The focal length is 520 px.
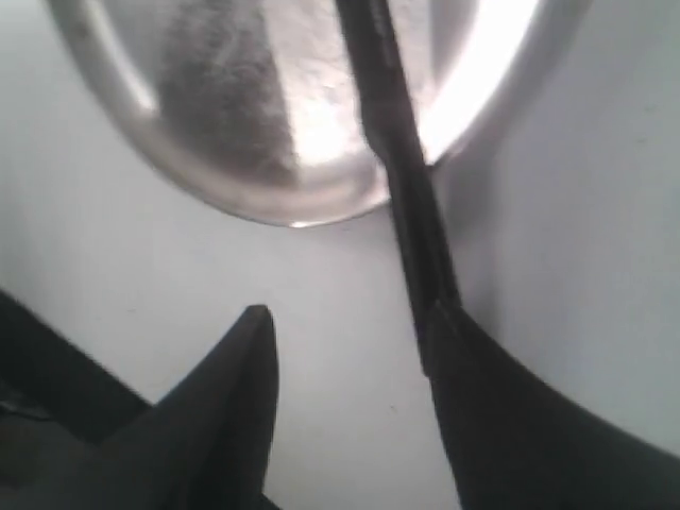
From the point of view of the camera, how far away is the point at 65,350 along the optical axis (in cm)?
42.9

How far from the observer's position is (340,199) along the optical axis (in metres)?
0.239

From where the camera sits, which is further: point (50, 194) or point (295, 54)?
point (50, 194)

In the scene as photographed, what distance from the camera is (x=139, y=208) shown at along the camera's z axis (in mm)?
338

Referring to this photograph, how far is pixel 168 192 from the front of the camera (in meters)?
0.318

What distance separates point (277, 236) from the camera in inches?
10.95

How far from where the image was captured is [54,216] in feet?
1.301

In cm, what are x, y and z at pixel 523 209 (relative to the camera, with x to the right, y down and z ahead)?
(7.2, -0.8, 20.5)

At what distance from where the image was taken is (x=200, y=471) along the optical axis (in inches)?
2.65

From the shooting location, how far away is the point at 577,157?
7.50 inches

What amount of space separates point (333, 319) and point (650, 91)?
169 millimetres

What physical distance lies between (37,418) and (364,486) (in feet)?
1.130

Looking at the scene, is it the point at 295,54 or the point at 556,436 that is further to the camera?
the point at 295,54

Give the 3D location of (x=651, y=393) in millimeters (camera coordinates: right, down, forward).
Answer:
(115, 60, 193)

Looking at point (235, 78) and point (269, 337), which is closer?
point (269, 337)

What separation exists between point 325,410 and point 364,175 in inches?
5.31

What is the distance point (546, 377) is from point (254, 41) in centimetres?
19.7

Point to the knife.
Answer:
(409, 202)
